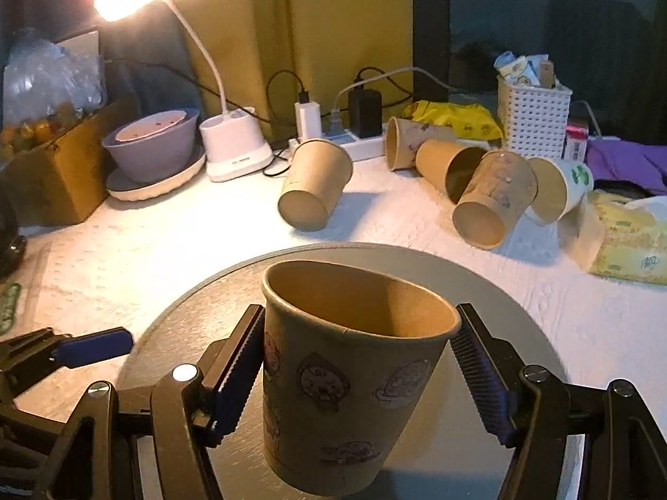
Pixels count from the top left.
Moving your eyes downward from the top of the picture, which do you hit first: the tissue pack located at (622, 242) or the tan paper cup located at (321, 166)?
the tan paper cup
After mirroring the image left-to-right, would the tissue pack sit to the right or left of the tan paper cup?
left
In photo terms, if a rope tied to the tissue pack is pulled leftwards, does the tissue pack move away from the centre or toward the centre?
toward the centre
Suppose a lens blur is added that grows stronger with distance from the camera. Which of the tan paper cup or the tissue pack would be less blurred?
the tissue pack
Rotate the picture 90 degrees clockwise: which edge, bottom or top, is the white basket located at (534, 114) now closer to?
bottom
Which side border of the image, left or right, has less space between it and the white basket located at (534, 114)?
right
